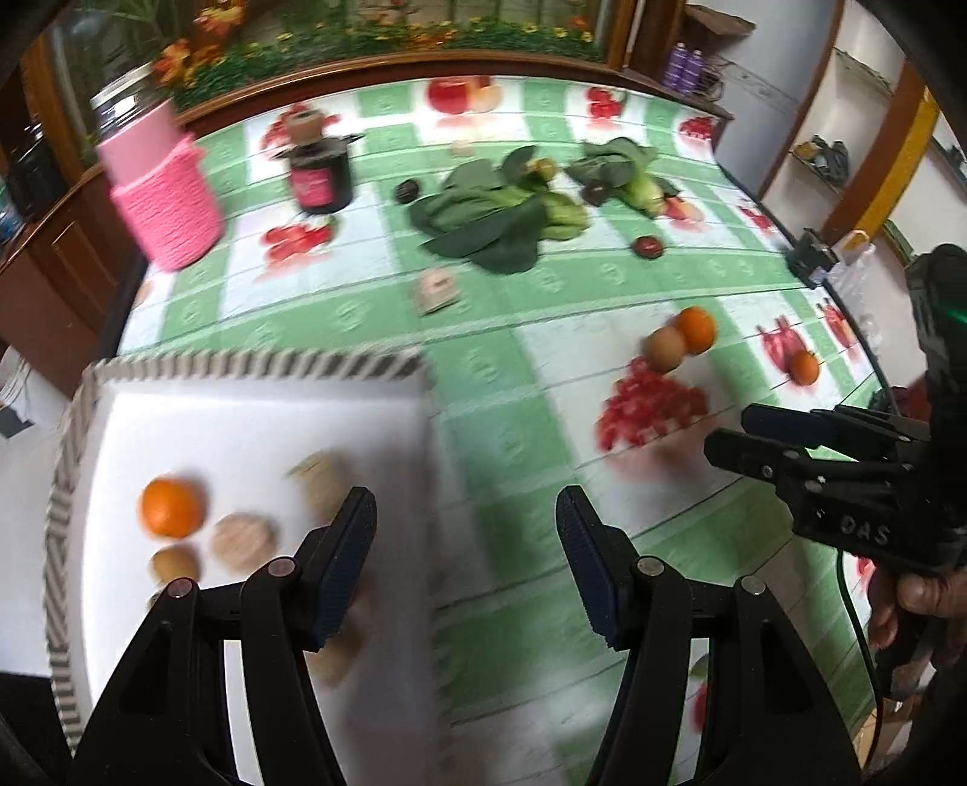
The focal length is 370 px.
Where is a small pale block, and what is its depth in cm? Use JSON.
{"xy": [436, 291], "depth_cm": 20.7}
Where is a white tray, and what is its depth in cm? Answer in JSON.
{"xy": [254, 424], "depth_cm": 18.0}
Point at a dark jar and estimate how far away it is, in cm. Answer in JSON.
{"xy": [321, 176], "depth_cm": 24.3}
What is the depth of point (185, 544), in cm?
14.2
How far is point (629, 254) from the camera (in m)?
0.27
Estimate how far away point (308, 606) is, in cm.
6.6
